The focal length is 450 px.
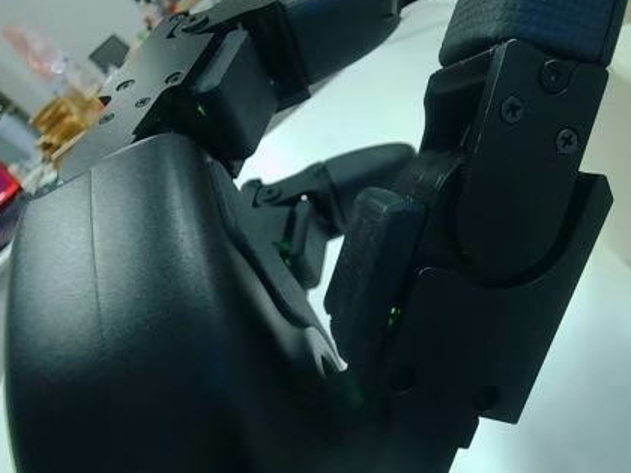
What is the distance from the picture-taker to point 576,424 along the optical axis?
0.149m

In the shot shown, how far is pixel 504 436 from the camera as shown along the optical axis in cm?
16.2

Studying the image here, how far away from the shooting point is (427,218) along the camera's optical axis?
6.8 centimetres

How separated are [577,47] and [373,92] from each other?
38.5cm

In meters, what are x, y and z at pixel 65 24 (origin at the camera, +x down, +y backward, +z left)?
(-1.282, -2.880, 1.509)

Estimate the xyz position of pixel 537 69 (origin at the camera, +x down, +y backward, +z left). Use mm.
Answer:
(-24, -64, -32)

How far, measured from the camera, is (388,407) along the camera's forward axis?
7.1 cm

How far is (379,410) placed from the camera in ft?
0.235

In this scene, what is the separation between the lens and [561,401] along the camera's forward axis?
157 millimetres

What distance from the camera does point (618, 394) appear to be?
147mm

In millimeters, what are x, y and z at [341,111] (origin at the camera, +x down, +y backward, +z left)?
(-123, -444, -26)

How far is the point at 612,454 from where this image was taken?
0.137m

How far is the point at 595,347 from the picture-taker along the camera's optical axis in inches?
6.36
